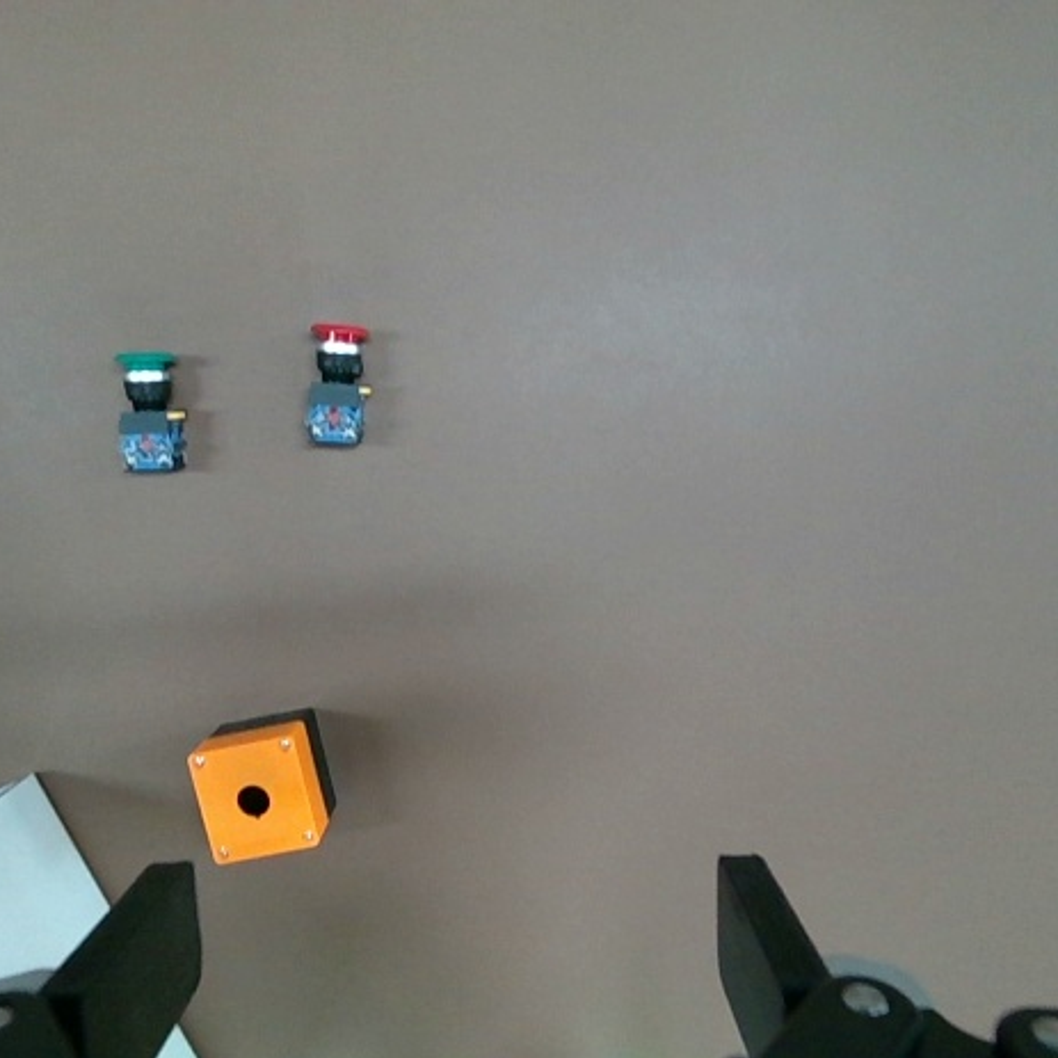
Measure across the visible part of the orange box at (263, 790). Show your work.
True span: about 9.0 cm
Edge pixels: (247, 721), (278, 853)
Apparent span = sqrt((278 - 247)^2 + (853 - 721)^2) = 136 px
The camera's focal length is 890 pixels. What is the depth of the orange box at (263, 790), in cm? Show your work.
Distance from the camera = focal length * true span / apparent span = 890 * 9.0 / 136 = 58.9 cm
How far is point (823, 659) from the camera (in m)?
0.63
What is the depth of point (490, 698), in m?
0.63
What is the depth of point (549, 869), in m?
0.65
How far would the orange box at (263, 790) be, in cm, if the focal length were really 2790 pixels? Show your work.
Distance from the camera = focal length * true span / apparent span = 2790 * 9.0 / 136 = 184.6 cm
